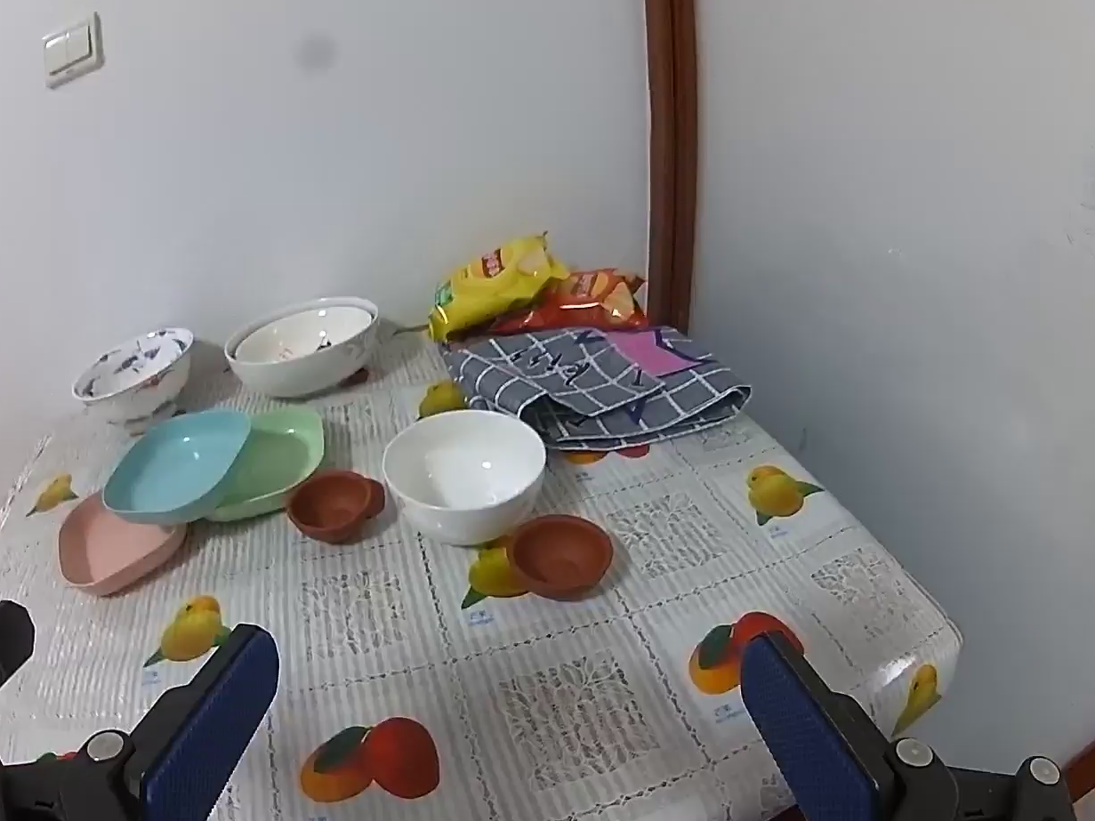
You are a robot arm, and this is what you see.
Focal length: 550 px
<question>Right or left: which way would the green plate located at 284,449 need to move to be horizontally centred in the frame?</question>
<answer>Right.</answer>
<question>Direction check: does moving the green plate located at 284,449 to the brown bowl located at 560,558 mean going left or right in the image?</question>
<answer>Right.</answer>
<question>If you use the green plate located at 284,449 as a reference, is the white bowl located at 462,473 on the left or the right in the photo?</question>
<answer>Right.</answer>
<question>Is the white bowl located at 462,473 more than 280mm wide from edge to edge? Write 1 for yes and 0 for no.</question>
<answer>0</answer>
